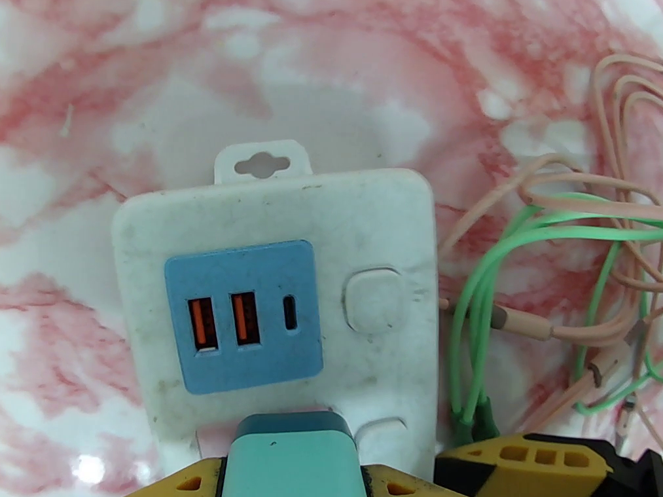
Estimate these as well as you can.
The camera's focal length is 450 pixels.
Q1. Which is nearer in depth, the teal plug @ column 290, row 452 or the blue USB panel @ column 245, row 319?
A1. the teal plug

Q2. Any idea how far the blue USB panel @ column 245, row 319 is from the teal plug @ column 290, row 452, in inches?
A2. roughly 1.3 in

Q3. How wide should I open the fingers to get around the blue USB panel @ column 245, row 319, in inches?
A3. roughly 1.3 in

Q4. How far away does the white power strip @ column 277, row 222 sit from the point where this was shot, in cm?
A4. roughly 9.8 cm

